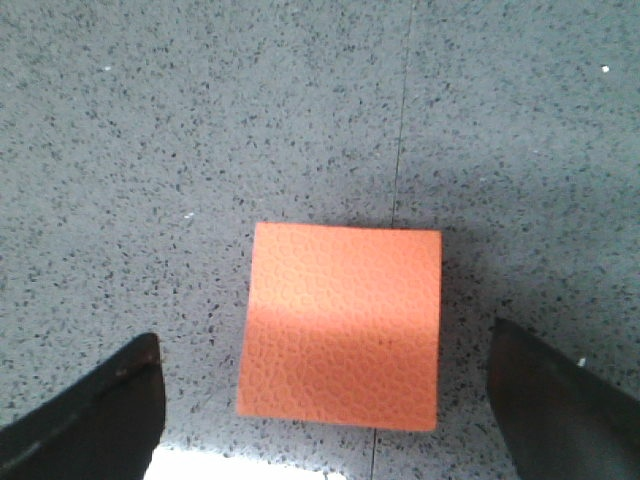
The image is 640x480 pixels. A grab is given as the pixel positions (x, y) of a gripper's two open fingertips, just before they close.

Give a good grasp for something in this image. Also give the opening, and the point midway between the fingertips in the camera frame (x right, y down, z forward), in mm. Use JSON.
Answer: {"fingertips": [[235, 319], [461, 334]], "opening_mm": 83, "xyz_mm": [10, 36, 181]}

